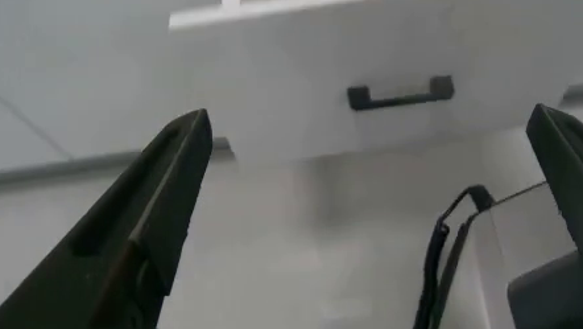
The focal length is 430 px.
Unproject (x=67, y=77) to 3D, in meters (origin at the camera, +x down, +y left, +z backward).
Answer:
(-0.132, 0.334, -0.687)

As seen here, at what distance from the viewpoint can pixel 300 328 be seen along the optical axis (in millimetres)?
734

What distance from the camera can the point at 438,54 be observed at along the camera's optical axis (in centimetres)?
37.8

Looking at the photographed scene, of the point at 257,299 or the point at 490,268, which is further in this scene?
the point at 257,299

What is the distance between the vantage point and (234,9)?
338mm

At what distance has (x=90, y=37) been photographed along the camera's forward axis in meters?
0.625

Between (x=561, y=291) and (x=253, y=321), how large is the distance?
1.544 feet

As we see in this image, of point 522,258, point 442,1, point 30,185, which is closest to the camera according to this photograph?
point 442,1

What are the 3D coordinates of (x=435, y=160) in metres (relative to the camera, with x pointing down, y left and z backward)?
(-0.008, -0.279, -0.825)

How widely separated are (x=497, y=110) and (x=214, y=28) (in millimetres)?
305

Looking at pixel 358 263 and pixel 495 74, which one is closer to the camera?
pixel 495 74

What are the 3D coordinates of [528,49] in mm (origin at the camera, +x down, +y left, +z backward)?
(-106, -217, -376)

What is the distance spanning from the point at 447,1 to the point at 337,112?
0.155 metres

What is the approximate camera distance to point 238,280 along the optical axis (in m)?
0.786

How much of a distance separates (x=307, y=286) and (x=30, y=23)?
560 mm

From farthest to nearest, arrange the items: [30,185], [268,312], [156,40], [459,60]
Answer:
[30,185] → [268,312] → [156,40] → [459,60]

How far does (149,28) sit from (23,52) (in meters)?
0.183

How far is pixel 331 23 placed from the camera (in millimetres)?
344

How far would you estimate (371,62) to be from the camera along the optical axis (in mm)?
383

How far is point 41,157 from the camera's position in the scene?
2.846 feet

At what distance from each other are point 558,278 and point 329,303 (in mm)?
365

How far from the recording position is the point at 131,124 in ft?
2.605

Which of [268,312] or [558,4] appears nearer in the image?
[558,4]
